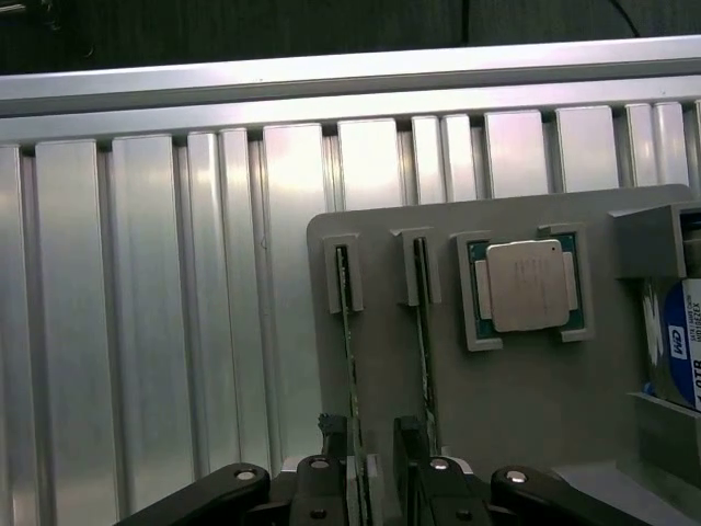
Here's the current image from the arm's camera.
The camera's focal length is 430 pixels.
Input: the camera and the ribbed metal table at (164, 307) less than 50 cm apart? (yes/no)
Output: yes
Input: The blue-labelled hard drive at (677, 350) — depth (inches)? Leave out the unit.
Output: 7.8
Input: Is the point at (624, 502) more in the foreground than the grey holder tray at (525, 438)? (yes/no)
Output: yes
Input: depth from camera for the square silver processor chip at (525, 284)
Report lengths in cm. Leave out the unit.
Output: 20.8
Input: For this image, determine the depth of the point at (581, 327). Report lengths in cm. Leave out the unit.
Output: 21.1
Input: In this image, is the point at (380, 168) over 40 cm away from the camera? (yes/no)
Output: no
